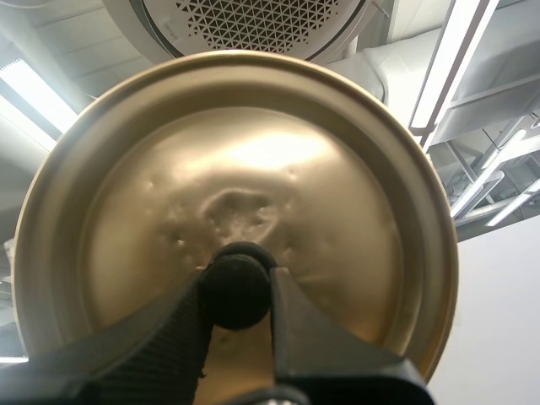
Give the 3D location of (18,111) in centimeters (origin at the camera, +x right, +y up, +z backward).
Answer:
(-110.5, 38.6, -139.5)

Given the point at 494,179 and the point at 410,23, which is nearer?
the point at 410,23

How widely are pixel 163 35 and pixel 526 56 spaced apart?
8.371 ft

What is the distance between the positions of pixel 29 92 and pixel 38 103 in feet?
0.218

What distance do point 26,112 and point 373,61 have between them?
208.4cm

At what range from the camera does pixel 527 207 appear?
5457mm

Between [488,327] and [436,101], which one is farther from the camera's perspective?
[436,101]

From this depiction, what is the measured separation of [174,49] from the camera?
1.236 m

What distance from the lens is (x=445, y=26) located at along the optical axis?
169.6 cm

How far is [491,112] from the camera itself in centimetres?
283.6

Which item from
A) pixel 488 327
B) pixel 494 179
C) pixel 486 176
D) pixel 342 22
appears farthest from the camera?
pixel 494 179

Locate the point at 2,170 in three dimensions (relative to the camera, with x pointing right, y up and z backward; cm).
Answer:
(-183.3, 21.1, -217.2)

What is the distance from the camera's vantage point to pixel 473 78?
2.397 meters

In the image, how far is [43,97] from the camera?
4.650 feet

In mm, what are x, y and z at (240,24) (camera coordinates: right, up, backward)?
(-135, 665, -1220)

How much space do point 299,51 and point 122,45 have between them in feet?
5.096

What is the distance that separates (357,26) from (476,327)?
1.297 m

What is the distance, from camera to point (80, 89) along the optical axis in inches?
97.67

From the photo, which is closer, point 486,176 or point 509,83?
point 509,83

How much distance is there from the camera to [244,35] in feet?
4.126

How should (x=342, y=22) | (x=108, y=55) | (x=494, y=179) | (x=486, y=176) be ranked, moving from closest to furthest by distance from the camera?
(x=342, y=22), (x=108, y=55), (x=486, y=176), (x=494, y=179)

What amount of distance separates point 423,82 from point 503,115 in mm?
1405

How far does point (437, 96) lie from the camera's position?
2132 millimetres
